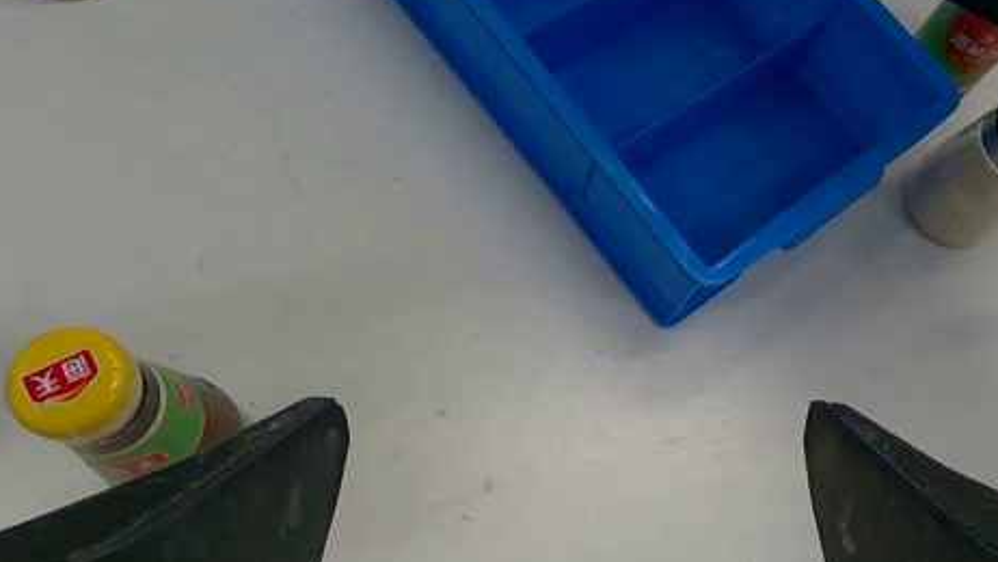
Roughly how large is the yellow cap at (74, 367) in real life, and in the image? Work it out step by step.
Physical size ≈ 3.2 cm
Endpoints: (74, 329), (74, 439)
Size in the image = 439 - 329 = 110 px
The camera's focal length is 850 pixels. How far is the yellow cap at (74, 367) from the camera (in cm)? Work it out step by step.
Distance from the camera = focal length * physical size / size in the image = 850 * 3.2 / 110 = 24.7 cm
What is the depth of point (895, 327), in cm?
50.8
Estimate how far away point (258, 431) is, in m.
0.124
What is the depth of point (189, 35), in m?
0.487
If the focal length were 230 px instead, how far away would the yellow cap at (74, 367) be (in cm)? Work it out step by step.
Distance from the camera = focal length * physical size / size in the image = 230 * 3.2 / 110 = 6.7 cm
